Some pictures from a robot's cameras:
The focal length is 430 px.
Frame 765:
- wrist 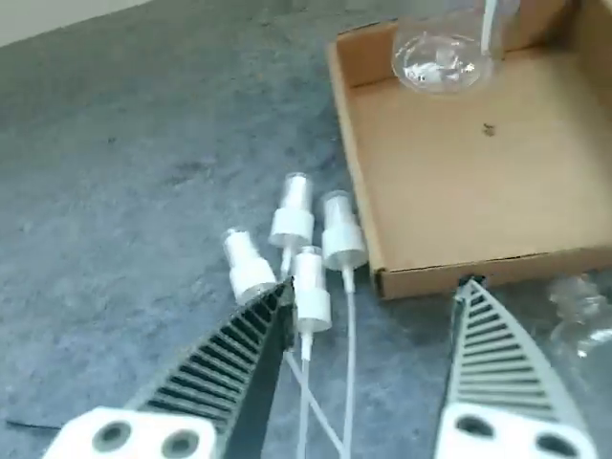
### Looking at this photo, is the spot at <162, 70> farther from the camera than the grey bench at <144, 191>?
yes

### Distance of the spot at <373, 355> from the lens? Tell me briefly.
The depth is 21.0 centimetres.

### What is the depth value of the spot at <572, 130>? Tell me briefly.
The depth is 24.1 centimetres.

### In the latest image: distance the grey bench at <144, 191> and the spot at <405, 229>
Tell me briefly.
17.1 centimetres

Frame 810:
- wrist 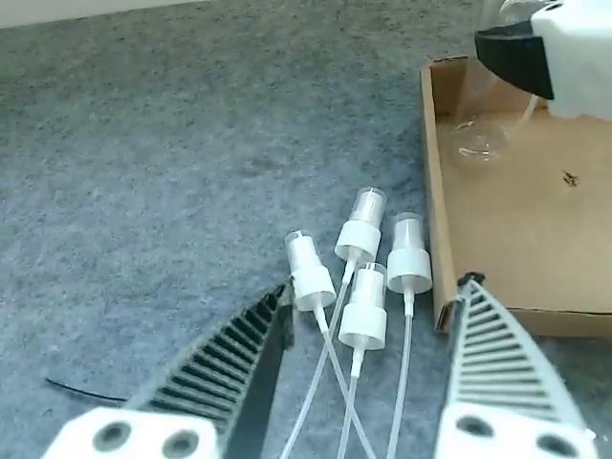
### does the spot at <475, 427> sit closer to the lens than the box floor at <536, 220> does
yes

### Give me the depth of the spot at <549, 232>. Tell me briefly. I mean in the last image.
Close to 23.4 centimetres.

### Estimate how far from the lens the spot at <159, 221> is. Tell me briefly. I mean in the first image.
Somewhere near 27.3 centimetres.

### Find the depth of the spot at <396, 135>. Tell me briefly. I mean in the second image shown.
I'd estimate 28.7 centimetres.

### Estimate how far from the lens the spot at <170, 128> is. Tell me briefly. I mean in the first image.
The depth is 30.9 centimetres.

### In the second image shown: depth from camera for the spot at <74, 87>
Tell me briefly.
It's 36.8 centimetres away.

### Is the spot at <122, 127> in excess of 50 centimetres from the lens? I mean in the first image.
no

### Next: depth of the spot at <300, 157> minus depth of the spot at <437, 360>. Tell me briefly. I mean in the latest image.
The spot at <300, 157> sits 7.8 centimetres further back.

